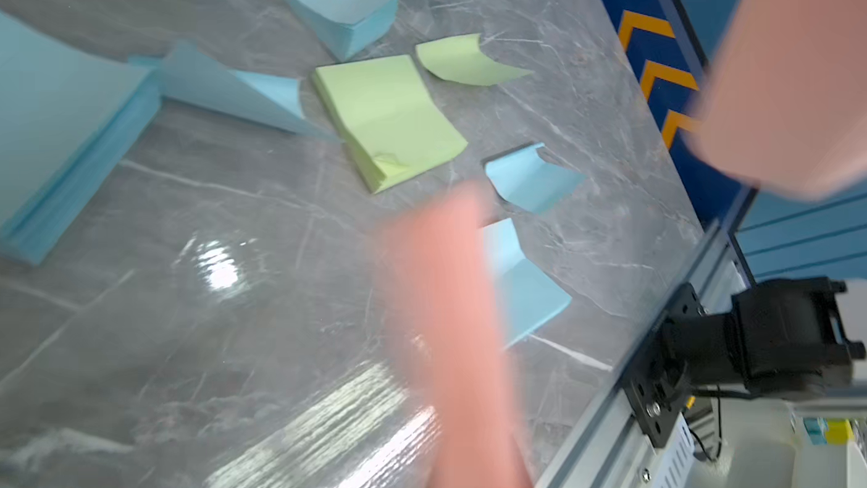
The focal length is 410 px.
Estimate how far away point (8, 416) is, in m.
0.14
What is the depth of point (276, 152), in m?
0.22
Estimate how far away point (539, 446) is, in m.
0.28
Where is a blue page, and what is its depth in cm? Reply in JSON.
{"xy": [532, 184], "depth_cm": 35.7}
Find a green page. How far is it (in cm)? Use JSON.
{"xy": [401, 138], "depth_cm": 26.4}
